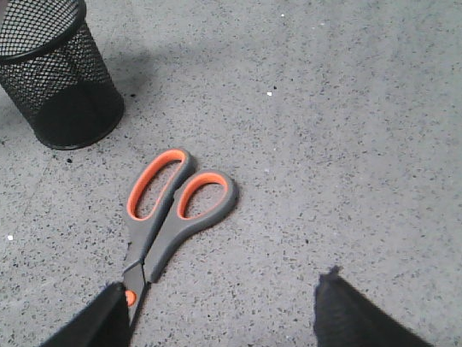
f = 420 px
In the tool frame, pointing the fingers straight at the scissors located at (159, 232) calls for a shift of 4.3 centimeters to the left and 5.2 centimeters down.
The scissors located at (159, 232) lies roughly 17.3 centimeters from the fingertips.
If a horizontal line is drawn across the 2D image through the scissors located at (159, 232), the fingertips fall below it.
